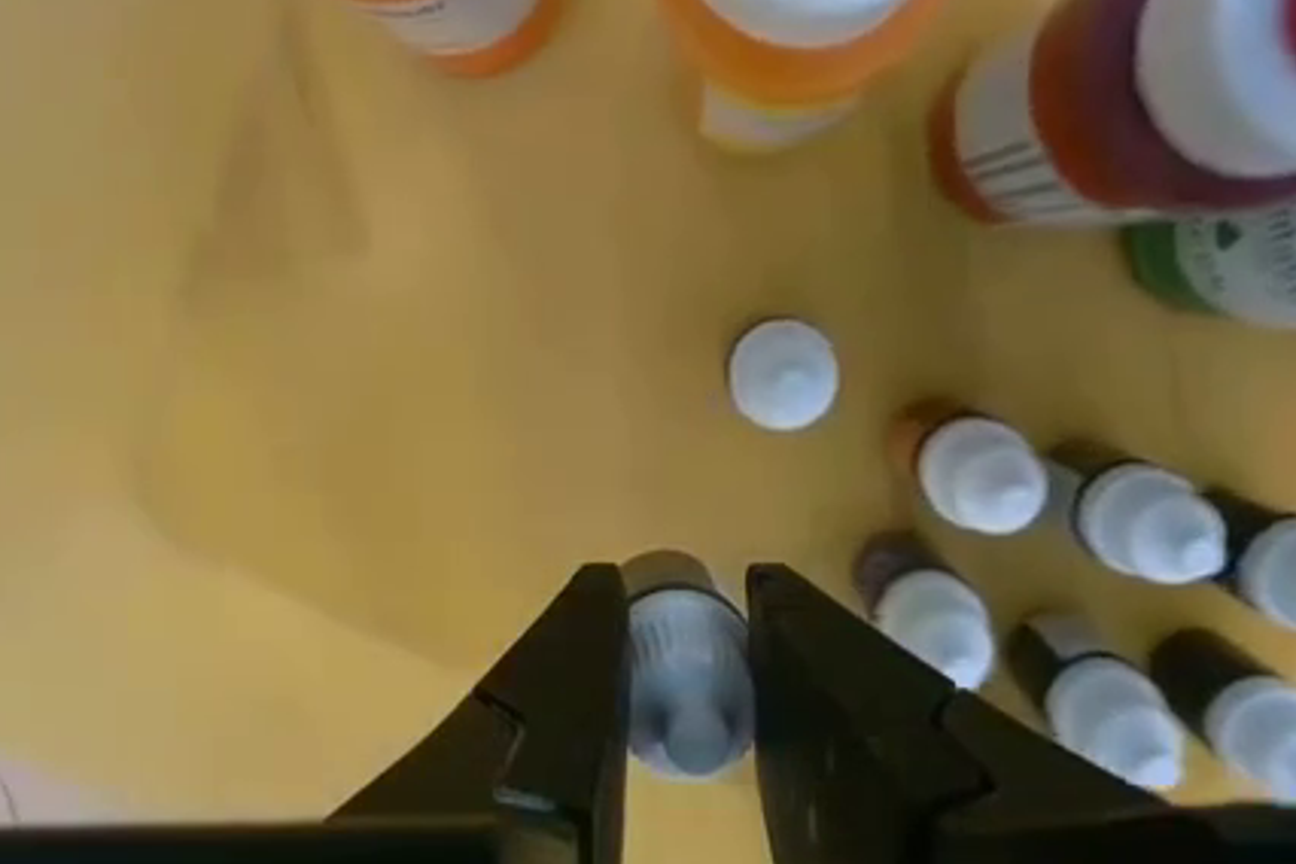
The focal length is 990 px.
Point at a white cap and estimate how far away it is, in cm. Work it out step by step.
Position in the image: (780, 360)
Opposite edges: (728, 375), (838, 375)
Apparent span = 838 - 728 = 110 px
Actual span ≈ 1.7 cm
Depth = focal length · actual span / apparent span = 990 · 1.7 / 110 = 15.3 cm
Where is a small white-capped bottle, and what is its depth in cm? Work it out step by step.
Position in the image: (1261, 725)
Opposite edges: (1230, 762), (1289, 684)
Apparent span = √((1289 - 1230)² + (762 - 684)²) = 98 px
Actual span ≈ 1.7 cm
Depth = focal length · actual span / apparent span = 990 · 1.7 / 98 = 17.2 cm
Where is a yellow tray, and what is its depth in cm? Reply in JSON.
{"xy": [333, 299], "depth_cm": 19.8}
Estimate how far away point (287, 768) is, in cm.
22.0
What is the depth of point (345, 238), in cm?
19.5
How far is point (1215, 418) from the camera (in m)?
0.189
